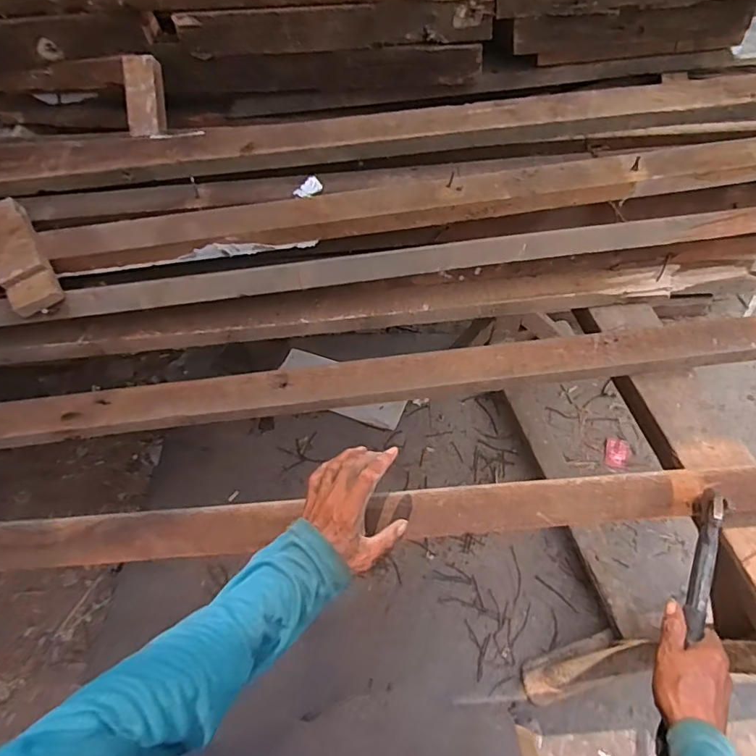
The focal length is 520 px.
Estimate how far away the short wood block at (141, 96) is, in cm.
96.6
